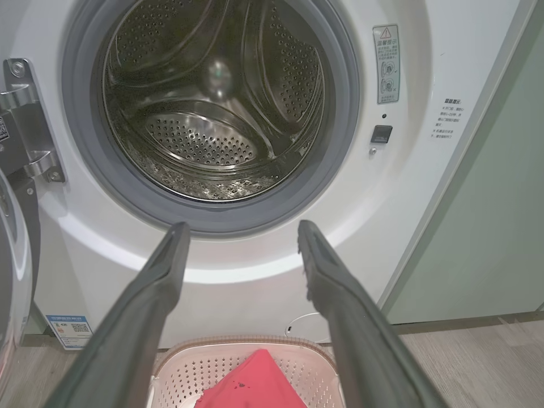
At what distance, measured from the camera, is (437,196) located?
0.419 meters

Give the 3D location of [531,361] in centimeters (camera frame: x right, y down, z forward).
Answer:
(60.6, 37.0, 67.2)

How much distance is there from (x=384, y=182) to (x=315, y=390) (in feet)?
1.179

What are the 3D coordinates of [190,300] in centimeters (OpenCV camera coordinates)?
(-13.8, 16.3, 46.9)

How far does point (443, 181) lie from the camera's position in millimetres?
404

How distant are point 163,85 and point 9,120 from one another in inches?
15.87

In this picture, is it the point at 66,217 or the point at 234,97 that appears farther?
the point at 234,97

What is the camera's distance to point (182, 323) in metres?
0.506

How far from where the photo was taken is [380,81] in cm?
31.8

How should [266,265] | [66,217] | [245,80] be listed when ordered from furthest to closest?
1. [245,80]
2. [266,265]
3. [66,217]

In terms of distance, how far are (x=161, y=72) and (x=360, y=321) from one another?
0.653m

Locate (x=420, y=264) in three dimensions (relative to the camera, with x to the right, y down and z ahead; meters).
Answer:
(0.254, 0.105, 0.501)

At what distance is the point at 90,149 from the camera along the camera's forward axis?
0.314 m

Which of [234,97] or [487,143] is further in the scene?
[234,97]

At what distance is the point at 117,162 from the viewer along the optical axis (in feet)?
1.160

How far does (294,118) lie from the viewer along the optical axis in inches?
26.88

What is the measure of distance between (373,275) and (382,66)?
1.091ft

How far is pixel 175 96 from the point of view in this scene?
24.92 inches

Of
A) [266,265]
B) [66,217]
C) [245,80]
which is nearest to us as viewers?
[66,217]

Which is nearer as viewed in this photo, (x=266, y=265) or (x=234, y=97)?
(x=266, y=265)

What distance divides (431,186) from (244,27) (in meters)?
0.442

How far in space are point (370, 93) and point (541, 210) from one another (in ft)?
1.260

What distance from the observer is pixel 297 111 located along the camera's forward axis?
26.53 inches
